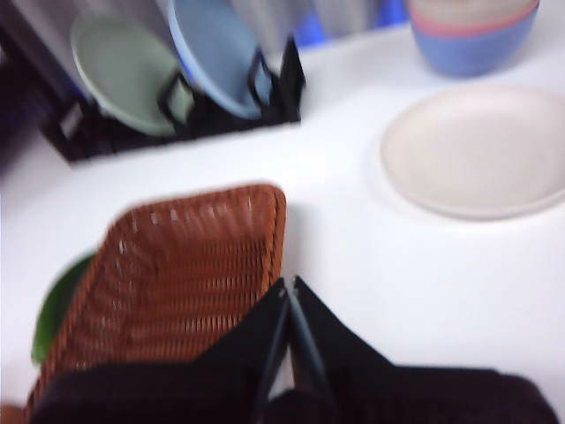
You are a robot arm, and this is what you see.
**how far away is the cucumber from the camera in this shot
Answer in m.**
0.377

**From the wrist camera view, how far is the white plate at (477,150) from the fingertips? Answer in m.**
0.377

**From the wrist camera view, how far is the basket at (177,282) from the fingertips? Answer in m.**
0.315

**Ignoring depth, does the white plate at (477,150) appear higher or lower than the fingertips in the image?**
higher

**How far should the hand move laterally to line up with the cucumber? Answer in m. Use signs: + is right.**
-0.221

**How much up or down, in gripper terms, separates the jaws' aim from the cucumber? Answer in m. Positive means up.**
-0.152

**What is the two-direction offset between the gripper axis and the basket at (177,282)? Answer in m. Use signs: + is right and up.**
(-0.118, -0.150)

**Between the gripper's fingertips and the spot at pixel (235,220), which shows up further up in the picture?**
the spot at pixel (235,220)

